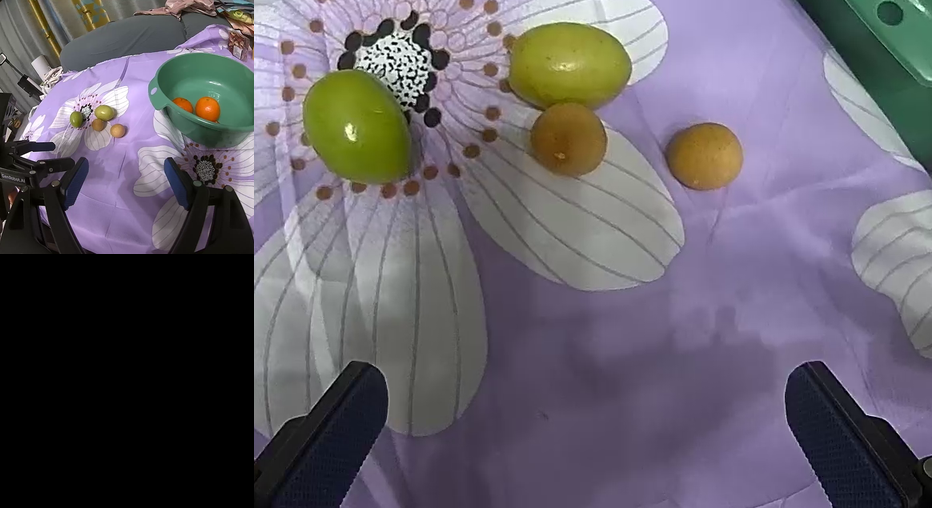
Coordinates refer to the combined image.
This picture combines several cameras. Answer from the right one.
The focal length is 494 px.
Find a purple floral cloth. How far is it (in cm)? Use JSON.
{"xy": [593, 317], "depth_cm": 16.0}
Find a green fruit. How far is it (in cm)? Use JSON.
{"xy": [356, 127], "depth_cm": 14.2}
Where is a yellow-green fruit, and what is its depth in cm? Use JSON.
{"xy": [569, 62], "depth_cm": 16.8}
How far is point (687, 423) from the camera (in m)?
0.147
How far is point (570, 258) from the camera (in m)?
0.167
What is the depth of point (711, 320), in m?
0.164
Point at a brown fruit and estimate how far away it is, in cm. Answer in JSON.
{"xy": [566, 138], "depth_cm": 16.3}
